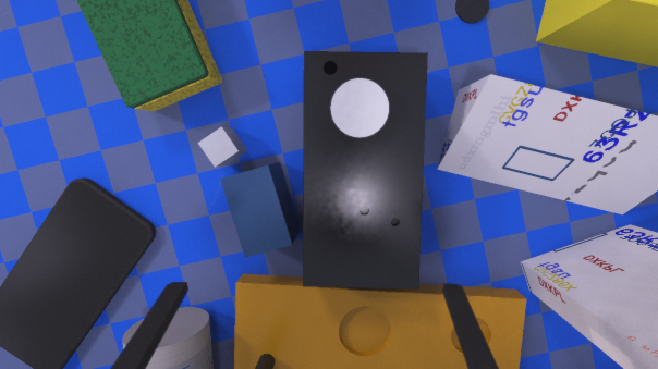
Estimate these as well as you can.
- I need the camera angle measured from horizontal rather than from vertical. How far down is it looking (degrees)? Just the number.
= 82
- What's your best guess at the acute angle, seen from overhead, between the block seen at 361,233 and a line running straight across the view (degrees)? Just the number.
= 89
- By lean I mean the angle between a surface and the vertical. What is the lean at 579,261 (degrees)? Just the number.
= 0
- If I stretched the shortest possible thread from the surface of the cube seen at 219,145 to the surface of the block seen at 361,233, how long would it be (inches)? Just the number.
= 2
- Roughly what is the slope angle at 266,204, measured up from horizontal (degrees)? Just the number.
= 0
